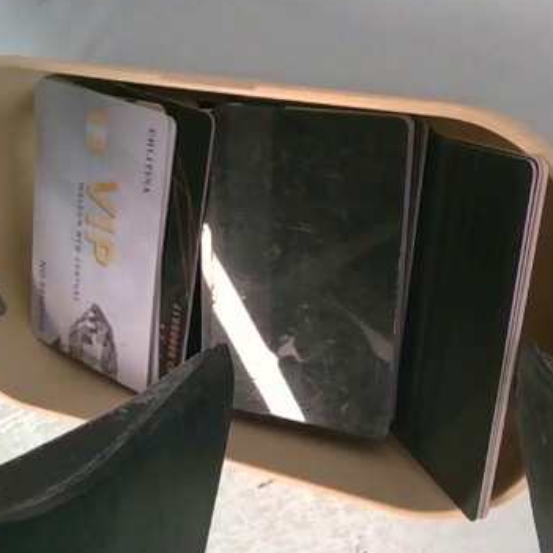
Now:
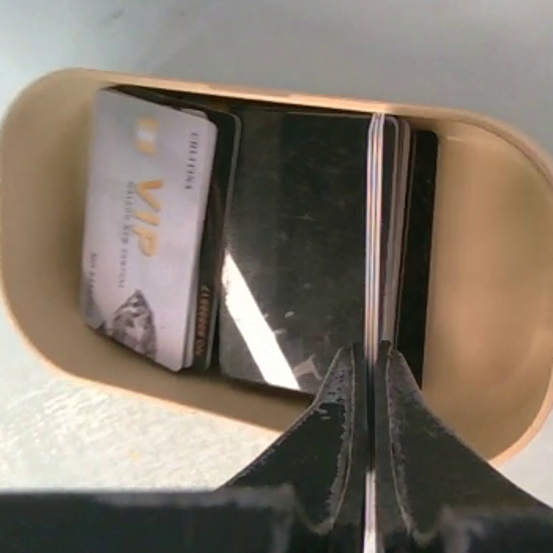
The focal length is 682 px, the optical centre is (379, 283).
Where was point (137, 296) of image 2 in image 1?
[94, 311]
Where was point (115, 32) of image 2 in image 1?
[58, 10]
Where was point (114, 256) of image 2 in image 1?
[66, 265]
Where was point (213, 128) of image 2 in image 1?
[172, 123]
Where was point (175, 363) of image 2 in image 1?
[139, 384]
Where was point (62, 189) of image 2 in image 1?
[3, 191]
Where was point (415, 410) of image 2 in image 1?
on the gripper
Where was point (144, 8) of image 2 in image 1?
out of view
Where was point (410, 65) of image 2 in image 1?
[394, 47]
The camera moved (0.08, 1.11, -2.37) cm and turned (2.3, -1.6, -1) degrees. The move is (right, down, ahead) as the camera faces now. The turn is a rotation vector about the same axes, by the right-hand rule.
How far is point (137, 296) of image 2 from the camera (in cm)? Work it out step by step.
Same point in image 1: (94, 311)
Lens distortion: small
With the camera's turn undone = (94, 311) rotated by (-2.3, 1.6, 1) degrees = (115, 333)
Shift in y = 333 - 296 = 37 px
Pixels from centre = 333 - 283 = 50 px
Depth = (focal length * move down - pixels from centre * move ahead) / shift = (682 * 1.11 - 50 * (-2.37)) / 37 = (757.02 - (-118.5)) / 37 = 875.52 / 37 = 23.7 cm
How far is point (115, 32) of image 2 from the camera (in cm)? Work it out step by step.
Same point in image 1: (58, 10)
Lens distortion: small
With the camera's turn undone = (58, 10) rotated by (-2.3, 1.6, 1) degrees = (90, 39)
Shift in x = 90 - 115 = -25 px
Pixels from centre = 90 - 379 = -289 px
Depth = (focal length * move right - pixels from centre * move ahead) / shift = (682 * 0.08 - (-289) * (-2.37)) / (-25) = (54.56 - 684.93) / (-25) = -630.37 / (-25) = 25.2 cm
